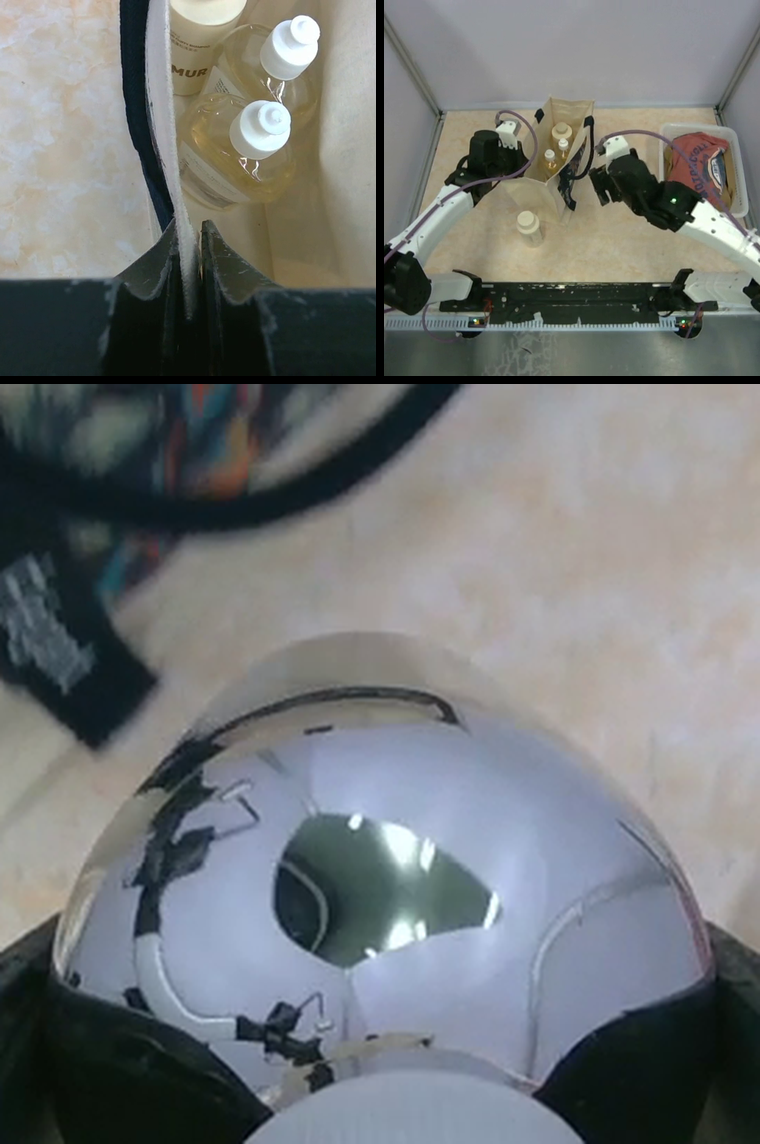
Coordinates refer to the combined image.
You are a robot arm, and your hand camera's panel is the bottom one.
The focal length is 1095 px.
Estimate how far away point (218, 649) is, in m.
0.418
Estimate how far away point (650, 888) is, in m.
0.116
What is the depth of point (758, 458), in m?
0.465
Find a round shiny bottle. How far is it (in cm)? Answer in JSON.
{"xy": [371, 858], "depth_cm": 10.7}
